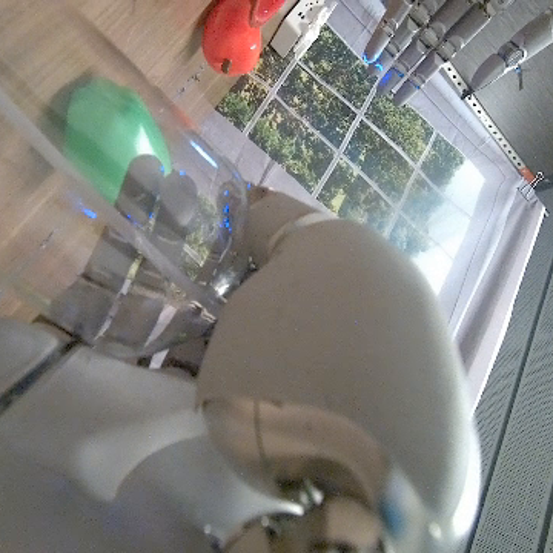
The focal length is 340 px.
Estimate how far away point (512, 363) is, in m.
1.482
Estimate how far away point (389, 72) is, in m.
0.349
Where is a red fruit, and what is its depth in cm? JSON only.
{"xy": [231, 37], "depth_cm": 30.4}
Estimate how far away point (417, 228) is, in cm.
84.8
